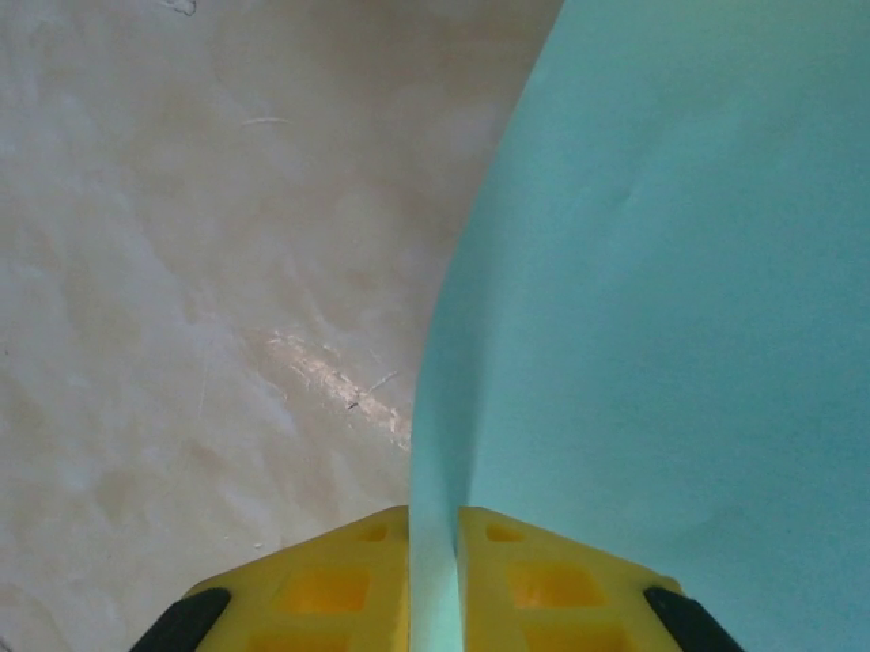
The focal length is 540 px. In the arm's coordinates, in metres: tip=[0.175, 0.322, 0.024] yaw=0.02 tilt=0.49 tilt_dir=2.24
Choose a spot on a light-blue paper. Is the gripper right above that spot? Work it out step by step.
Light-blue paper: pixel (645, 387)
Spot straight below the gripper: (461, 502)
Offset right in the picture ≈ 0.035 m
Offset up in the picture ≈ 0.025 m
Picture right, in the arm's axes = (cos(yaw), sin(yaw)) = (cos(0.02), sin(0.02)) = (1.000, 0.020)
Picture up, in the arm's axes = (-sin(yaw), cos(yaw)) = (-0.020, 1.000)
Move = offset right * picture right + offset up * picture up = 0.035 * (1.000, 0.020) + 0.025 * (-0.020, 1.000) = (0.035, 0.026) m
Target = tip + move = (0.175, 0.322) + (0.035, 0.026) = (0.210, 0.348) m
Distance to move = sqrt(0.035^2 + 0.026^2) = 0.044 m
Lined up (within 0.02 m)? 0.044 >= 0.02, so no
